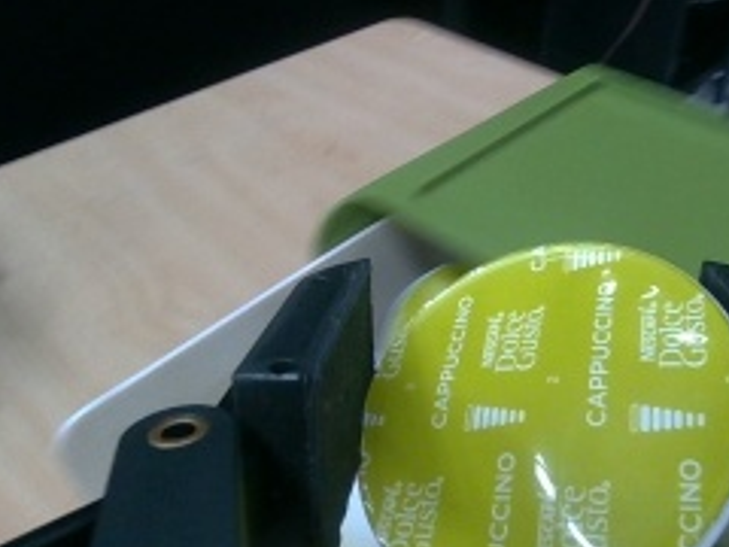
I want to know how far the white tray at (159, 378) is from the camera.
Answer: 6.9 in
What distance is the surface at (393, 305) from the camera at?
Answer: 8.3 in
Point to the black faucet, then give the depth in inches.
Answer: I can't answer that: there isn't a black faucet in the photo.
